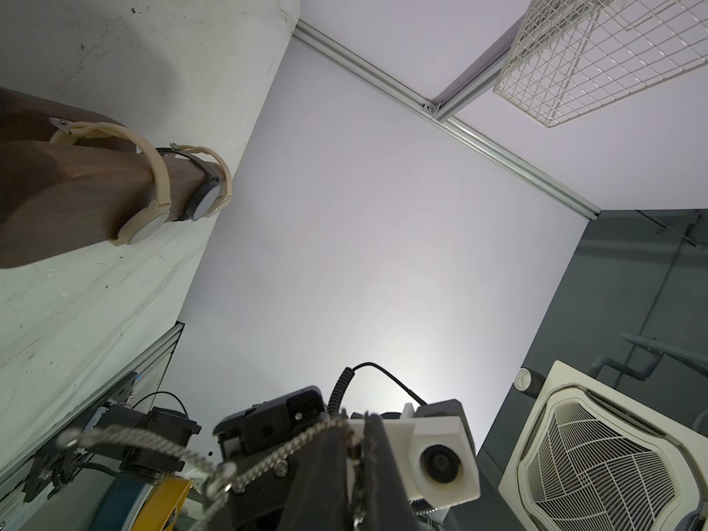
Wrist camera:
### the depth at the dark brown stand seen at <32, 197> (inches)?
4.3 in

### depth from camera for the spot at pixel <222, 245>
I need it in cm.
75.7 cm

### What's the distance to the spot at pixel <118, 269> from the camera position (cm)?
36.6 cm

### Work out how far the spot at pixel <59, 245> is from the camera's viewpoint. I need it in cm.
14.2 cm

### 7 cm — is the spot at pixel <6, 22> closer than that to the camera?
no

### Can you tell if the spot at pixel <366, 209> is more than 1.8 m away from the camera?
no

